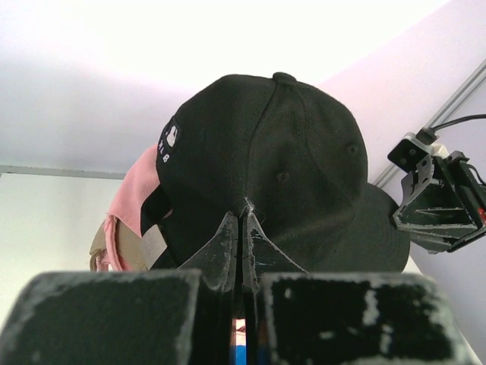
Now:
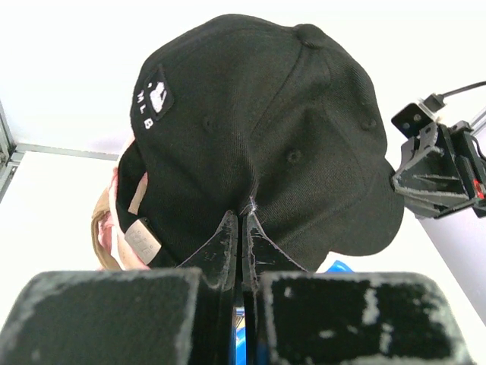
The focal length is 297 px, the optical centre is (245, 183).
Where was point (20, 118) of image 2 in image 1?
out of view
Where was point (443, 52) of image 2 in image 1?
[395, 67]
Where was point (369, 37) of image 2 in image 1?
[330, 56]
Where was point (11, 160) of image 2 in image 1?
out of view
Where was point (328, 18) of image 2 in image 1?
[293, 40]
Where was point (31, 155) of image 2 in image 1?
[8, 177]
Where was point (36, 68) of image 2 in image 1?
[12, 92]
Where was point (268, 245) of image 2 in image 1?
on the gripper
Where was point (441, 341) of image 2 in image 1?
on the gripper
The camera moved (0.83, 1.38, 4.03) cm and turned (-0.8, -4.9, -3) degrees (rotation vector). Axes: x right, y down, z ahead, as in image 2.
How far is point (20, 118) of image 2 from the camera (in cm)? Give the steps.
Same point in image 1: out of view, so can't triangulate
Depth: about 63.4 cm
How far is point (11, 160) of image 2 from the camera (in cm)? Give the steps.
Same point in image 1: out of view, so can't triangulate
Depth: about 65.8 cm
